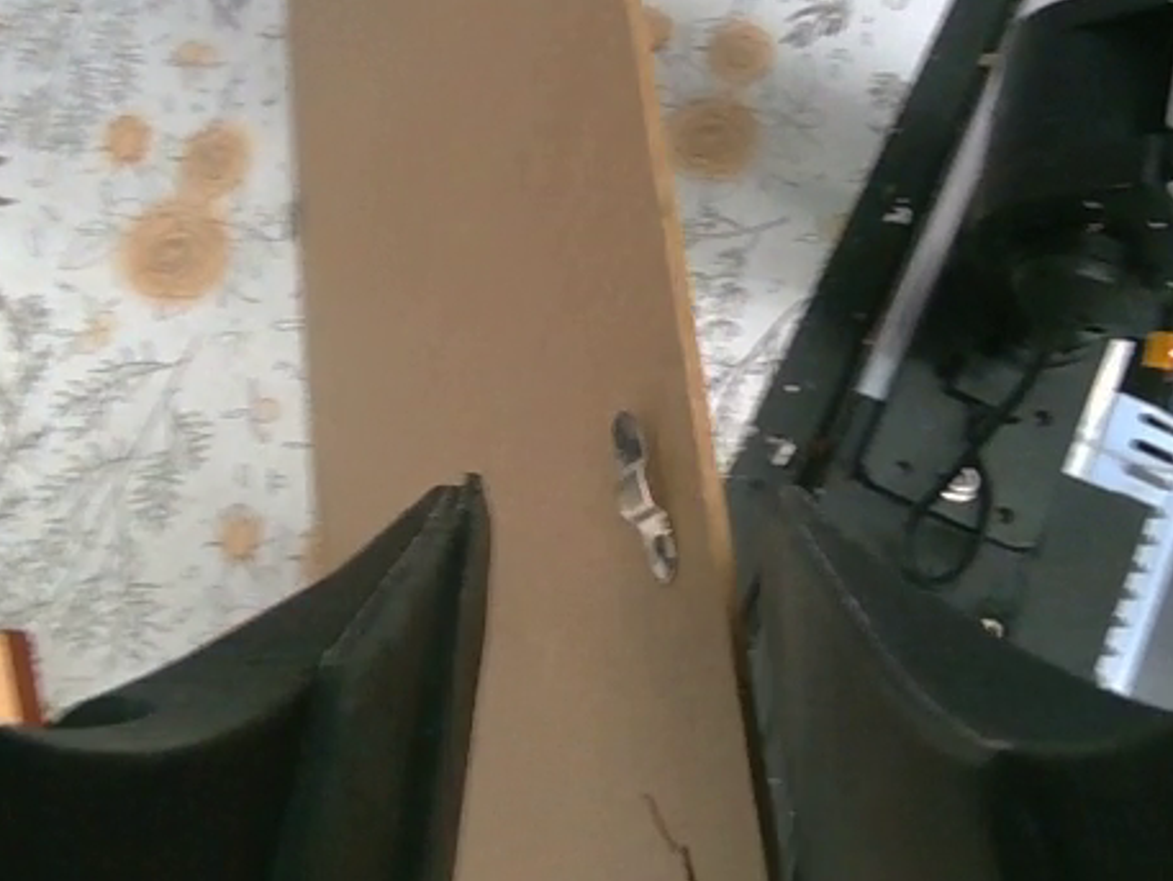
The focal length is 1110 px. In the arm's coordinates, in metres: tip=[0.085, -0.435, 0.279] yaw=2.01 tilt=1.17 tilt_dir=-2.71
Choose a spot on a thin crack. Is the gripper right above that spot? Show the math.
Thin crack: at (668, 836)
Going straight down, the gripper lands at: (623, 497)
Offset right in the picture ≈ 0.006 m
Offset up in the picture ≈ -0.042 m
Picture right, in the arm's axes = (cos(yaw), sin(yaw)) = (cos(2.01), sin(2.01)) = (-0.425, 0.905)
Picture up, in the arm's axes = (-sin(yaw), cos(yaw)) = (-0.905, -0.425)
Move = offset right × picture right + offset up × picture up = 0.006 × (-0.425, 0.905) + (-0.042) × (-0.905, -0.425) = (0.035, 0.023) m
Target = tip + move = (0.085, -0.435) + (0.035, 0.023) = (0.120, -0.412) m
Length of the move = √(0.035² + 0.023²) = 0.042 m
Lined up (within 0.02 m)? 0.042 ≥ 0.02, so no
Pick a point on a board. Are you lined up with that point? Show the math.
Board: at (494, 268)
Going straight down, the gripper lands at: (623, 497)
Offset right in the picture ≈ -0.025 m
Offset up in the picture ≈ 0.054 m
Picture right, in the arm's axes = (cos(yaw), sin(yaw)) = (cos(2.01), sin(2.01)) = (-0.425, 0.905)
Picture up, in the arm's axes = (-sin(yaw), cos(yaw)) = (-0.905, -0.425)
Move = offset right × picture right + offset up × picture up = -0.025 × (-0.425, 0.905) + 0.054 × (-0.905, -0.425) = (-0.038, -0.046) m
Target = tip + move = (0.085, -0.435) + (-0.038, -0.046) = (0.047, -0.481) m
Length of the move = √((-0.038)² + (-0.046)²) = 0.060 m
Lined up (within 0.02 m)? 0.060 ≥ 0.02, so no
